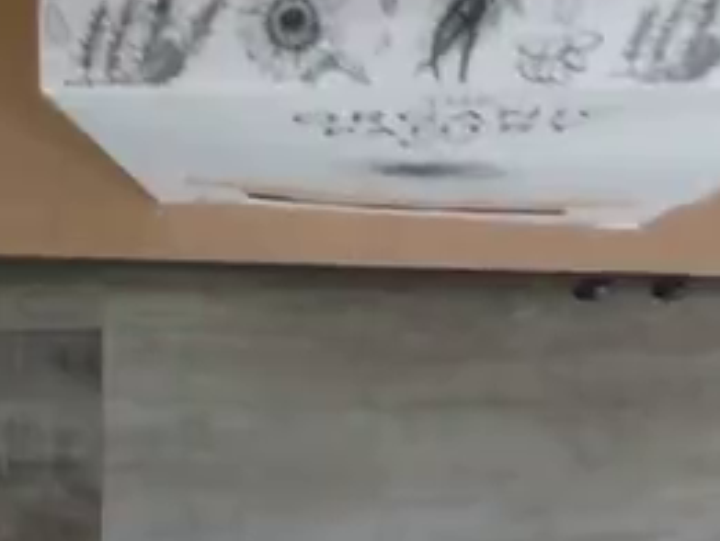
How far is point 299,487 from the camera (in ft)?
1.566

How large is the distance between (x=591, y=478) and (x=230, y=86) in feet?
0.909

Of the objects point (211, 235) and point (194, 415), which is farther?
point (194, 415)

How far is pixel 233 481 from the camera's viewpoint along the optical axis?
0.477 meters

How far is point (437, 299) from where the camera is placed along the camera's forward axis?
0.483 meters

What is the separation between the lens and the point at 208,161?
0.306 meters

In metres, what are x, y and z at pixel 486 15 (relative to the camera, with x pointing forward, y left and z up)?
(0.228, -0.017, 0.034)

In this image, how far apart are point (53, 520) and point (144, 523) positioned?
0.087 feet

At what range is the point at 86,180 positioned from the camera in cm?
40.8

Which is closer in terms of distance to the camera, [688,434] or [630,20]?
[630,20]

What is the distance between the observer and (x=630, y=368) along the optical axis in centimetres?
48.3

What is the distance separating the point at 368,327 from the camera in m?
0.482

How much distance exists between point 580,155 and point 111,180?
0.158 m

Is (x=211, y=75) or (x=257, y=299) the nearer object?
(x=211, y=75)

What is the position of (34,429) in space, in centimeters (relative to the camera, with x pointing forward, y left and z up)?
(47.6, 9.5, -4.6)

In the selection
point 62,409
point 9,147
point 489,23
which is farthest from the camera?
point 62,409

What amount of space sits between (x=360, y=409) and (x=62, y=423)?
8.7cm

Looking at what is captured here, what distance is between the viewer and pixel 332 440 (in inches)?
18.85

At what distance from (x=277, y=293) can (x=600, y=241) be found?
0.108m

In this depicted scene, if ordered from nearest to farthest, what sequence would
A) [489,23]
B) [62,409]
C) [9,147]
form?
1. [489,23]
2. [9,147]
3. [62,409]

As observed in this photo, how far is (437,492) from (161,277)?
10.1 centimetres

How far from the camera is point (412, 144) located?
0.268 m

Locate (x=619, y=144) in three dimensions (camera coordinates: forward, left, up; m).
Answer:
(0.274, -0.041, 0.020)
